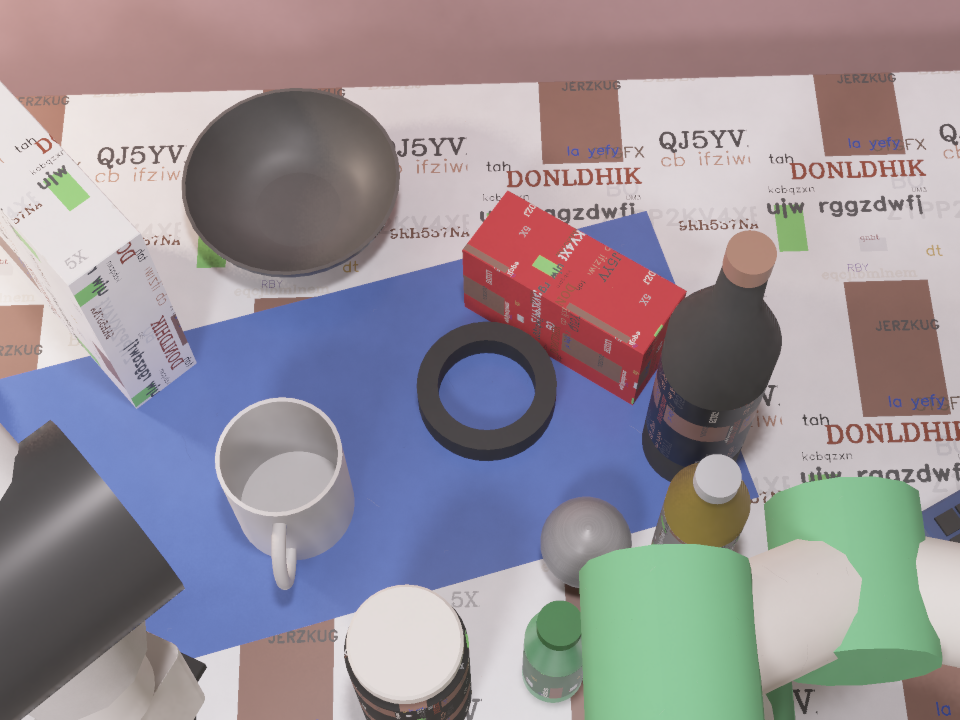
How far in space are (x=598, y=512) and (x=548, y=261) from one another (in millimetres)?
192

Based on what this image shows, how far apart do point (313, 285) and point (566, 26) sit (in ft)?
1.416

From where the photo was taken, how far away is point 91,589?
56.7 centimetres

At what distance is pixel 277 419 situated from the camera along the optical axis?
42.88 inches

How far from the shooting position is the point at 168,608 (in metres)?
1.102

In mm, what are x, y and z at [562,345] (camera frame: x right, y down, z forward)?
(64, -11, 1152)

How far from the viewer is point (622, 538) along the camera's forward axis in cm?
106.4

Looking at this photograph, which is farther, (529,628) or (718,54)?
(718,54)

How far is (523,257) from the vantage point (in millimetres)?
1115

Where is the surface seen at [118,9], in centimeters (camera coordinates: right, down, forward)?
(-34.7, -33.6, 142.8)

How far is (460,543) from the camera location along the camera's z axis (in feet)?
3.677

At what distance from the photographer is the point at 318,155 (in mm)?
1257

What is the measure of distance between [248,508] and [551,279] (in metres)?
0.280

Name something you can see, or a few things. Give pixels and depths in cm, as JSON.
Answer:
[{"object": "bottle", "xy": [553, 652], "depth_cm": 96.8}, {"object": "mug", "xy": [286, 476], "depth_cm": 114.0}]

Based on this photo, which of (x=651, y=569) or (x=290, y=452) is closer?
(x=651, y=569)

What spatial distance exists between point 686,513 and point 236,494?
341 millimetres

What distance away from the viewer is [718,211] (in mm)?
1241

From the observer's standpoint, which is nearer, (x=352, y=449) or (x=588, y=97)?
(x=352, y=449)
